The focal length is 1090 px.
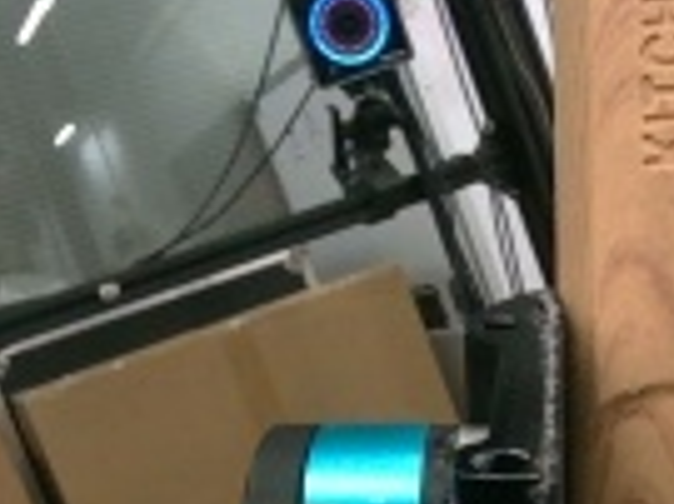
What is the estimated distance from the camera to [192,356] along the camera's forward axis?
6.973 ft

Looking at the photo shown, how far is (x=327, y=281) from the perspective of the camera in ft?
8.017

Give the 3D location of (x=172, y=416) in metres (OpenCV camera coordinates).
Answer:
(-0.291, 0.307, 2.089)

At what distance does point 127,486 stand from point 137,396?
0.535 feet

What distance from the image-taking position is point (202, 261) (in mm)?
1382

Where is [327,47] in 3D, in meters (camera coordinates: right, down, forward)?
(-0.004, -0.244, 1.362)

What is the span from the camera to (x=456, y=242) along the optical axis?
5.264ft

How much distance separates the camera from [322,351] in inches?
86.31

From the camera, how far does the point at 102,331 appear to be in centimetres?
222.7

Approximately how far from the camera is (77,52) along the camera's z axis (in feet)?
8.986

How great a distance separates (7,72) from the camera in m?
2.688

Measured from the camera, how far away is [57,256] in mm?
2638

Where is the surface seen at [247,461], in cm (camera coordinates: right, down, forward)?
(-16.1, 39.9, 210.7)
